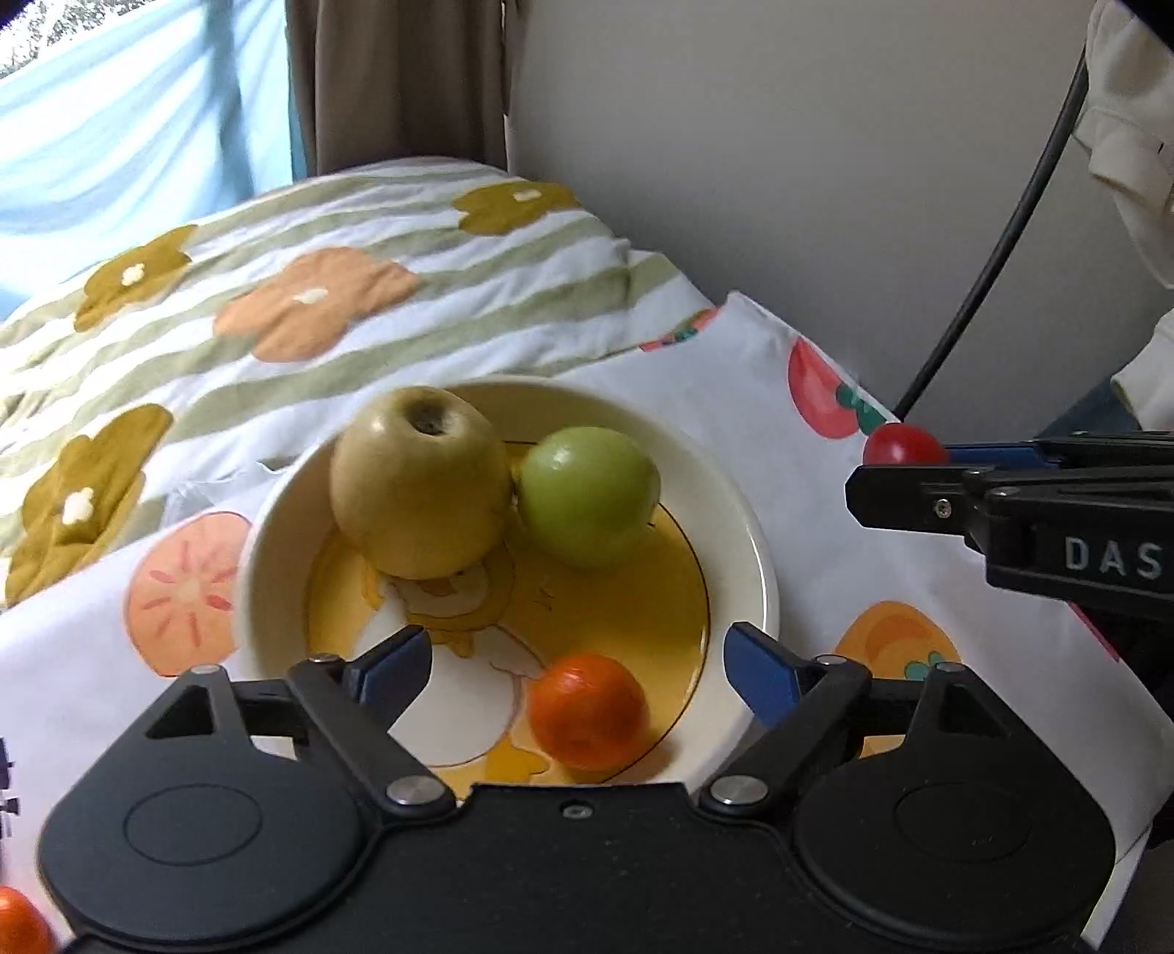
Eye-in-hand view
Prompt: How far from the soft printed cloth @ (734, 367) is the smaller green apple @ (588, 495)?
(A) 37.7 centimetres
(B) 17.6 centimetres
(C) 8.3 centimetres
Response: B

Prompt: I want to know how far the large yellow-green apple @ (419, 488) is from the small round orange fruit @ (589, 710).
(A) 4.4 centimetres
(B) 9.1 centimetres
Response: B

Prompt: Estimate the camera's range to the soft printed cloth.
(A) 17.7 centimetres
(B) 31.9 centimetres
(C) 57.5 centimetres
Response: B

Prompt: Tell me: the small round orange fruit or the large yellow-green apple @ (419, 488), which is nearer the camera?
(A) the large yellow-green apple
(B) the small round orange fruit
Response: B

